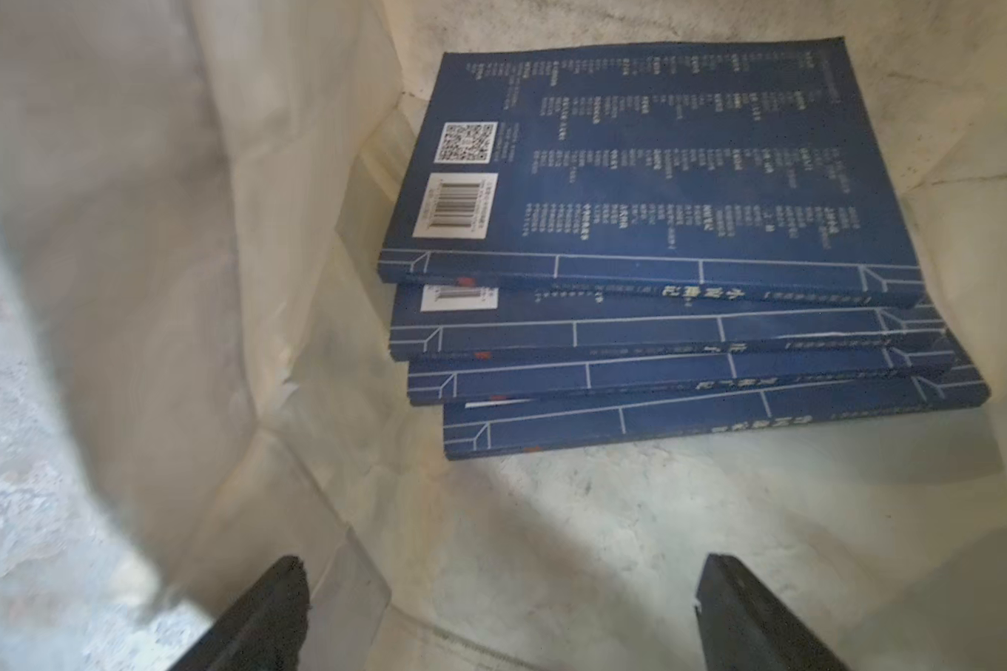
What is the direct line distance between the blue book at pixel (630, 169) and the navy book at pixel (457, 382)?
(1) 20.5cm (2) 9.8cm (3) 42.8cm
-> (2)
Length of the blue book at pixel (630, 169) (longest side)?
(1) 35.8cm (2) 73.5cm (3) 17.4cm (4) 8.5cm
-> (3)
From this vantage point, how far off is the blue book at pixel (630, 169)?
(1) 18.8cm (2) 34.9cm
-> (1)
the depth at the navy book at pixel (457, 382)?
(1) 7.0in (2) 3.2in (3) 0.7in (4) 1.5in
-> (1)
